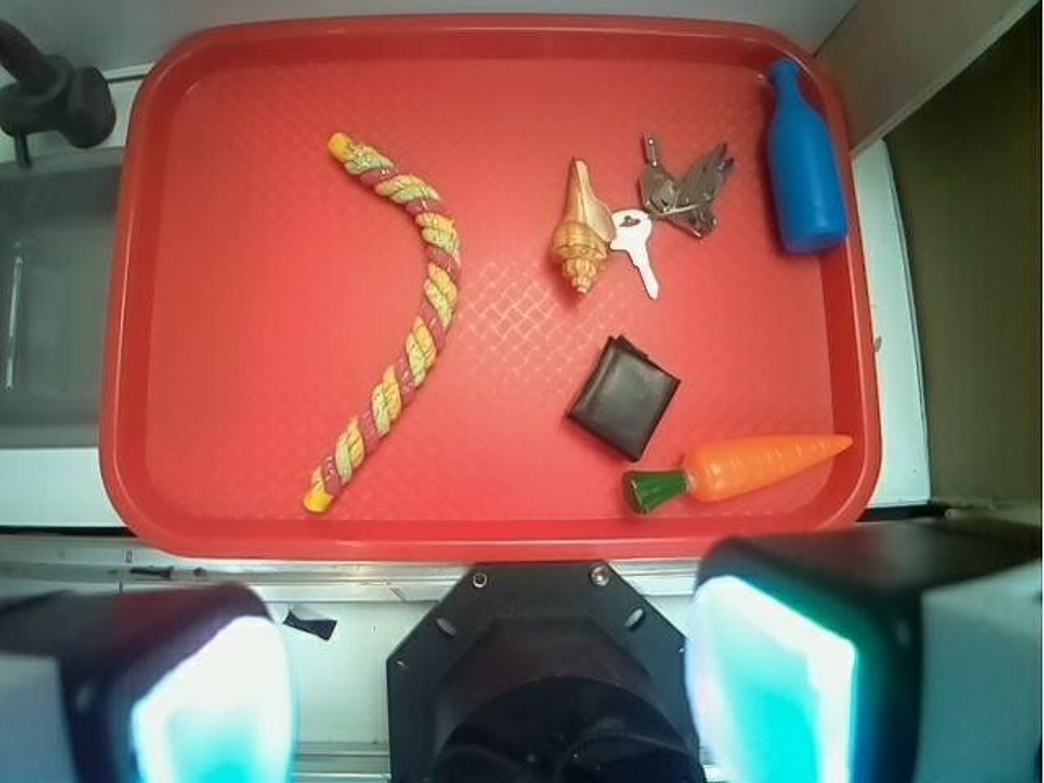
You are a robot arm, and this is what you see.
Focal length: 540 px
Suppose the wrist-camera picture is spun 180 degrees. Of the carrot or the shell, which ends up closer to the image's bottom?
the shell
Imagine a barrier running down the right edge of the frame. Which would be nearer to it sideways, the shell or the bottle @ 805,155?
the bottle
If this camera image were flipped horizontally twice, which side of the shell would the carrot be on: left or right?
right
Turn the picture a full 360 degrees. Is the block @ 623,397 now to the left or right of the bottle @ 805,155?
left
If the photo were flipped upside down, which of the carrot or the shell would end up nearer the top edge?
the carrot
